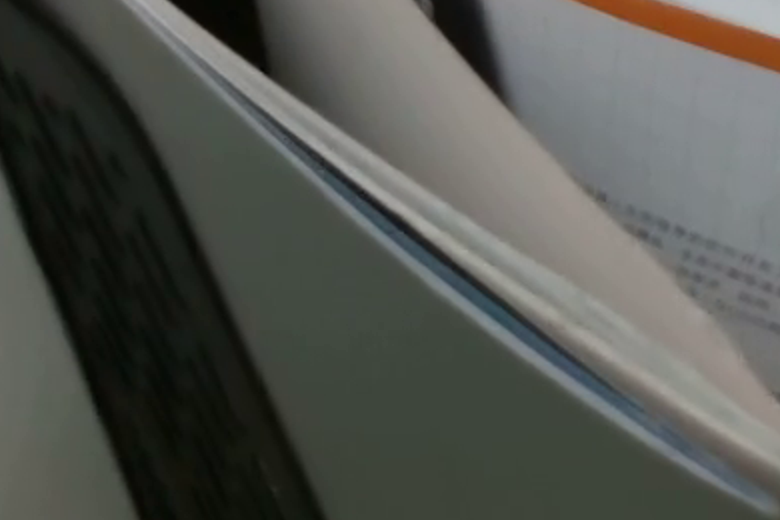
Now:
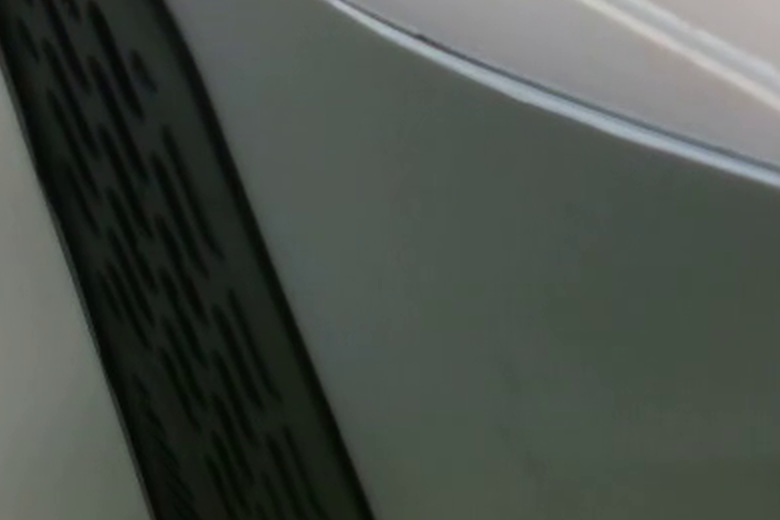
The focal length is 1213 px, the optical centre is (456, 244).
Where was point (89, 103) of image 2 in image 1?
[72, 185]
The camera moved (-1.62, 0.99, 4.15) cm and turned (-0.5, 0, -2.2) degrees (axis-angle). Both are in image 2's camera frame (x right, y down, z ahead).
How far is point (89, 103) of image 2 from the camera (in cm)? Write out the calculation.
Match in image 1: (72, 185)
Lens distortion: small
Without the rotation = (72, 185) rotated by (0.5, 0, 2.2) degrees = (75, 160)
Parallax in y = 160 - 103 = 57 px
Pixels from centre = 160 - 244 = -84 px
Depth = (focal length * move down - pixels from centre * move ahead) / parallax = (1213 * 0.99 - (-84) * 4.15) / 57 = (1200.87 - (-348.6)) / 57 = 1549.47 / 57 = 27.2 cm
